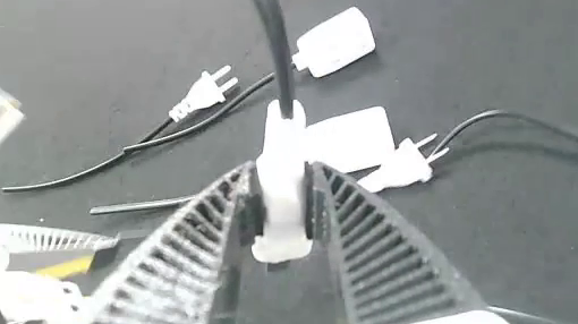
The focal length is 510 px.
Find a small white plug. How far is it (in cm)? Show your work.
Position in the image: (406, 168)
Endpoints: (392, 153), (417, 181)
Apparent size = sqrt((417 - 392)^2 + (181 - 153)^2) = 38 px
Actual size: about 2.0 cm
Depth = focal length * actual size / apparent size = 510 * 2.0 / 38 = 26.8 cm
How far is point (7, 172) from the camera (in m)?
0.387
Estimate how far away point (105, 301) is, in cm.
8.5
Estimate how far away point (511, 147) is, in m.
0.272
